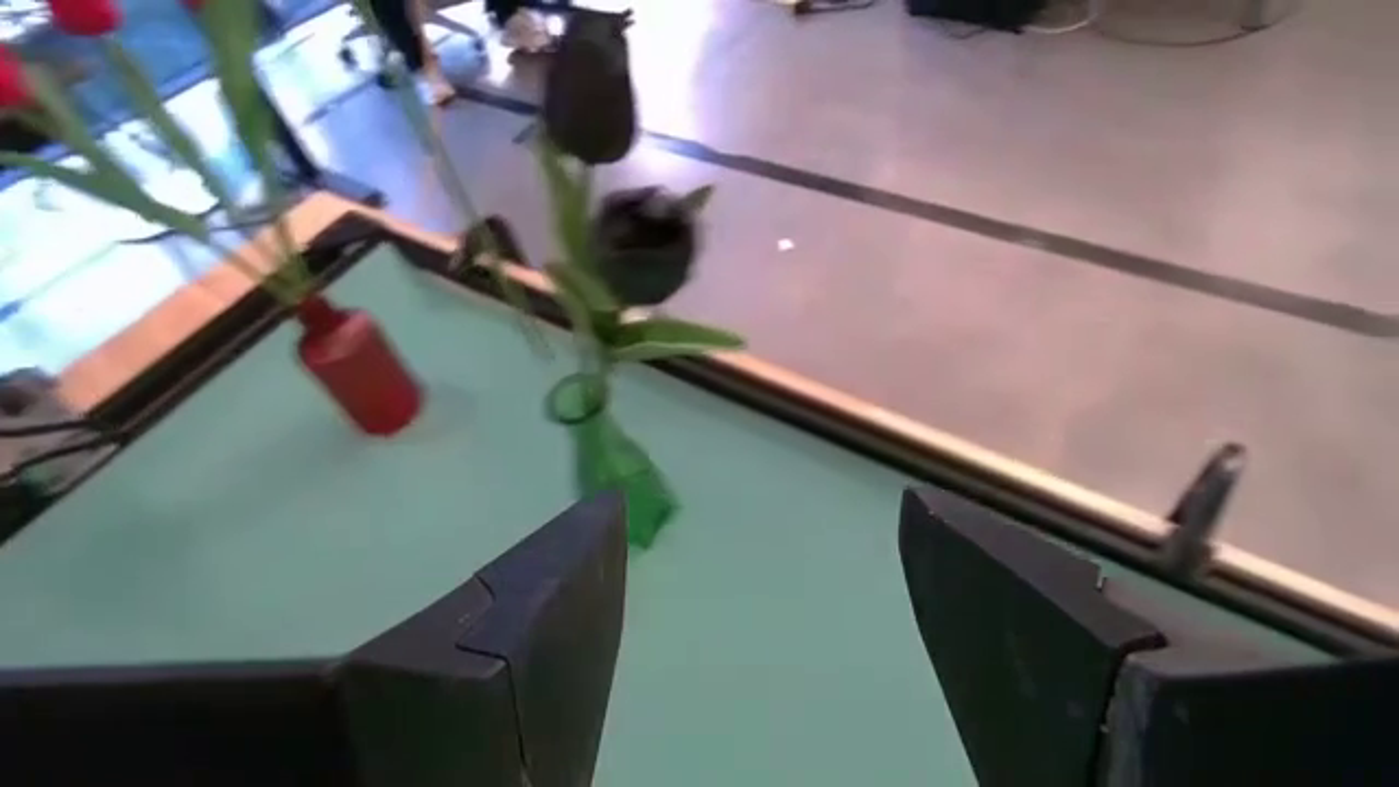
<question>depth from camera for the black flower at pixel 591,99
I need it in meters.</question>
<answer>The depth is 0.225 meters.</answer>
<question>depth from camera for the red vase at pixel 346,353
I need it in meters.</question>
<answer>The depth is 0.501 meters.</answer>
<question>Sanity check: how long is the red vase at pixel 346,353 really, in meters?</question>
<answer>Somewhere around 0.121 meters.</answer>
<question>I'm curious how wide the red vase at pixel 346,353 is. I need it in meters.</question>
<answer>The red vase at pixel 346,353: about 0.056 meters.</answer>
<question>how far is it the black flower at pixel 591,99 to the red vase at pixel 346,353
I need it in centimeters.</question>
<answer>It comes to 36.0 centimeters.</answer>
